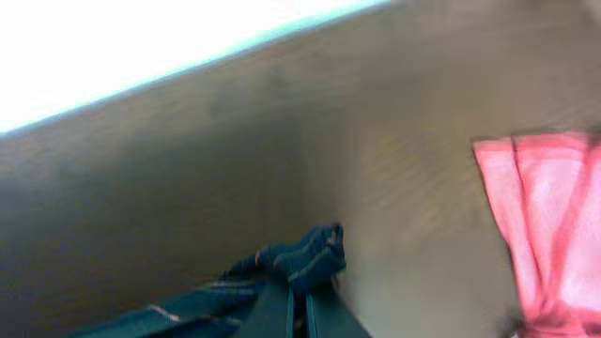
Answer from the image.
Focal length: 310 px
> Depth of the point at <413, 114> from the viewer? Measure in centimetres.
42.2
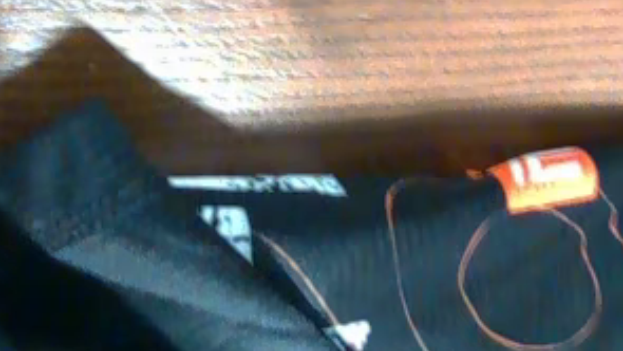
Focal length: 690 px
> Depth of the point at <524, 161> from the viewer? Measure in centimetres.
15.7
